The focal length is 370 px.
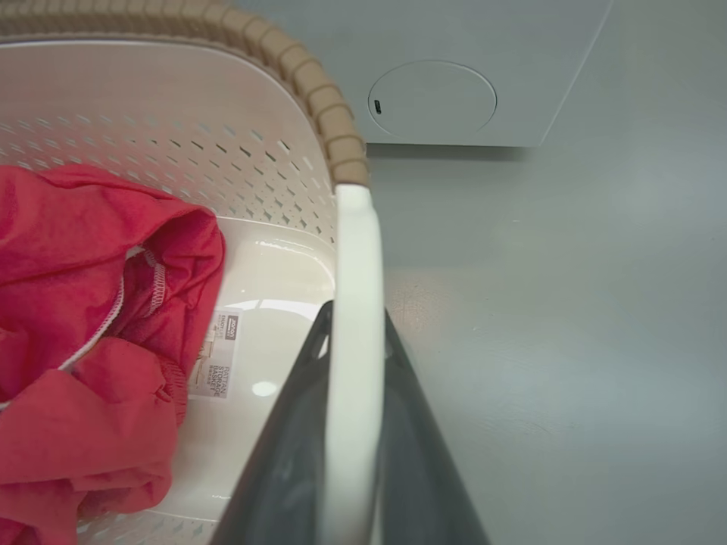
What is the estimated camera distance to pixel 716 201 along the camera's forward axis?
25.2 centimetres

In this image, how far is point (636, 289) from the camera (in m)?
0.234

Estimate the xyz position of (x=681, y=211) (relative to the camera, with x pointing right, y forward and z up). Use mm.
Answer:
(216, 250, 42)

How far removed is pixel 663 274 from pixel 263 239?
0.259m

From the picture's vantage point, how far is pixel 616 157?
10.11 inches

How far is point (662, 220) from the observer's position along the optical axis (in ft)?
0.813

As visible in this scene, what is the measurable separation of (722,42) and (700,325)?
8.73 inches

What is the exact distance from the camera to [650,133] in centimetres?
26.5

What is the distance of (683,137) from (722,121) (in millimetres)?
34

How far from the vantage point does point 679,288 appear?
234 mm

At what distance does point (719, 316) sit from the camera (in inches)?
8.90

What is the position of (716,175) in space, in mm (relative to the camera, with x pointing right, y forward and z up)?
(248, 257, 69)

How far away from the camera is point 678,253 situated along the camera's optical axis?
0.791ft

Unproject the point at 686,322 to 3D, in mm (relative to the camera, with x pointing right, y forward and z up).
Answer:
(202, 225, -31)

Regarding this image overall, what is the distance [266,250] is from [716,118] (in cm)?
33.4

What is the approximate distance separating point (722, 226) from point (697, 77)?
0.117m

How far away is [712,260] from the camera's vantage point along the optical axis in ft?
0.786
